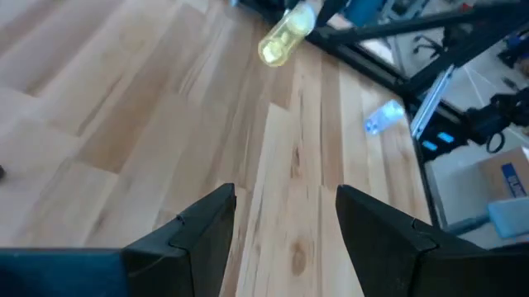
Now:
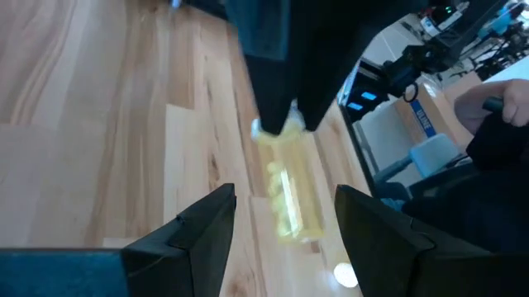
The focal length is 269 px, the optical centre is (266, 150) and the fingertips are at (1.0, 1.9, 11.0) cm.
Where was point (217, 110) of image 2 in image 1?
[305, 116]
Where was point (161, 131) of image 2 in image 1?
[263, 120]
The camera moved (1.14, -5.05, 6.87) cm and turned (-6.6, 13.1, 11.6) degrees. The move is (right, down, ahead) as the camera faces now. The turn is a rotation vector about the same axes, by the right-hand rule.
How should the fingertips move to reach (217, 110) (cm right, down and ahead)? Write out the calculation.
Match in image 1: (305, 116)
Lens distortion: small
With the camera's turn undone = (305, 116) rotated by (6.6, -13.1, -11.6) degrees = (233, 83)
Disparity in y = 83 - 110 = -27 px
Pixels from centre = 83 - 150 = -67 px
Depth = (focal length × move down - pixels from centre × move ahead) / disparity = (269 × (-5.05) - (-67) × 6.87) / (-27) = (-1358.45 - (-460.29)) / (-27) = -898.16 / (-27) = 33.3 cm
Right of the camera = (x - centre x) × depth / focal length = (217 - 266) × 33.3 / 269 = -6.1 cm
Down from the camera = (y - centre y) × depth / focal length = (110 - 150) × 33.3 / 269 = -5.0 cm
Offset = (right, down, depth) - fingertips = (-6.1, -5.0, 33.3) - (1.0, 1.9, 11.0) = (-7.1, -6.9, 22.3) cm
Between the fingers? no
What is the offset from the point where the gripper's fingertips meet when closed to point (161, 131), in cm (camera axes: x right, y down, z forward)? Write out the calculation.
Match in image 1: (263, 120)
Lens distortion: small
With the camera's turn undone = (263, 120) rotated by (6.6, -13.1, -11.6) degrees = (190, 94)
Disparity in y = 94 - 131 = -37 px
Pixels from centre = 94 - 150 = -56 px
Depth = (focal length × move down - pixels from centre × move ahead) / disparity = (269 × (-5.05) - (-56) × 6.87) / (-37) = (-1358.45 - (-384.72)) / (-37) = -973.73 / (-37) = 26.3 cm
Right of the camera = (x - centre x) × depth / focal length = (161 - 266) × 26.3 / 269 = -10.3 cm
Down from the camera = (y - centre y) × depth / focal length = (131 - 150) × 26.3 / 269 = -1.9 cm
Offset = (right, down, depth) - fingertips = (-10.3, -1.9, 26.3) - (1.0, 1.9, 11.0) = (-11.3, -3.8, 15.3) cm
Between the fingers? no
